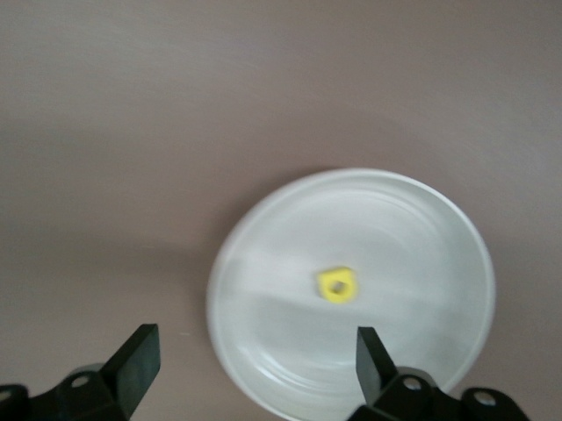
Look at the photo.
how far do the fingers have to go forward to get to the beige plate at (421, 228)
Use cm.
8.1cm.
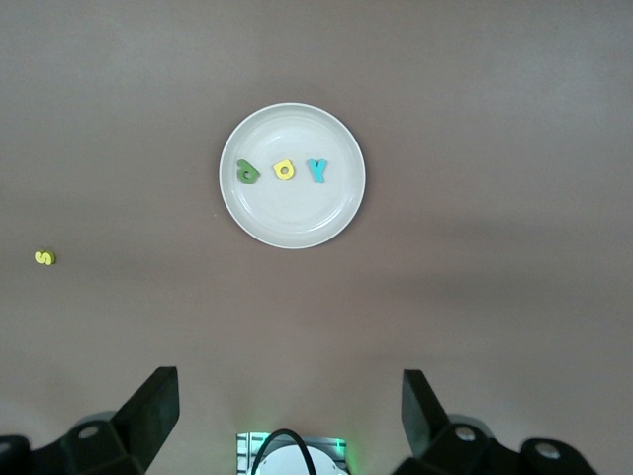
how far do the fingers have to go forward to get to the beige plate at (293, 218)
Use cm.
39.9cm.
